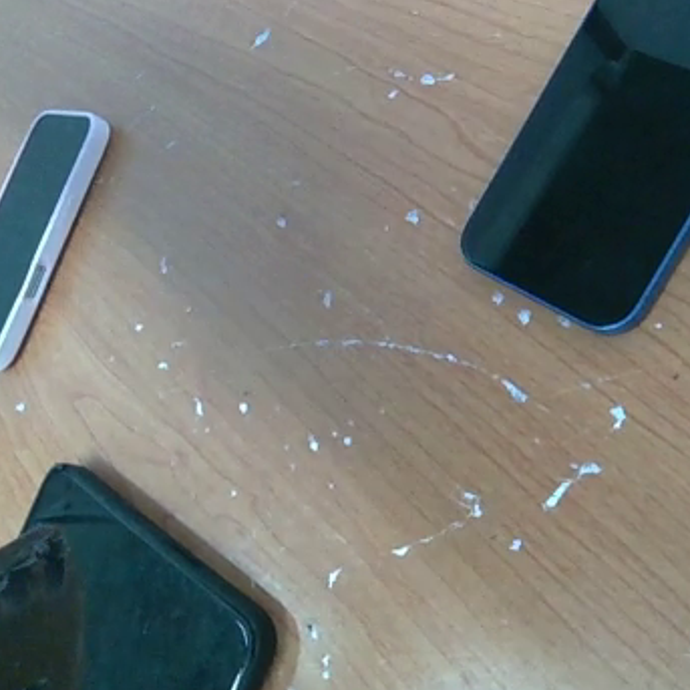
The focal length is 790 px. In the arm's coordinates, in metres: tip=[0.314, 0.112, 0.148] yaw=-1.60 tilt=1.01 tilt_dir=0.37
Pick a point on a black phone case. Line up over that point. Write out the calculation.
Black phone case: pixel (69, 477)
Where the gripper would land: (686, 610)
Error right in the image ≈ -0.253 m
Error up in the image ≈ 0.059 m
Image right, in the arm's axes = (cos(yaw), sin(yaw)) = (cos(-1.60), sin(-1.60)) = (-0.029, -1.000)
Image up, in the arm's axes = (-sin(yaw), cos(yaw)) = (1.000, -0.029)
Move = error right · image right + error up · image up = -0.253 · (-0.029, -1.000) + 0.059 · (1.000, -0.029) = (0.066, 0.251) m
Target = tip + move = (0.314, 0.112) + (0.066, 0.251) = (0.380, 0.363) m
Length of the move = √(0.066² + 0.251²) = 0.260 m
Lined up already (within 0.02 m)? 0.260 ≥ 0.02, so no
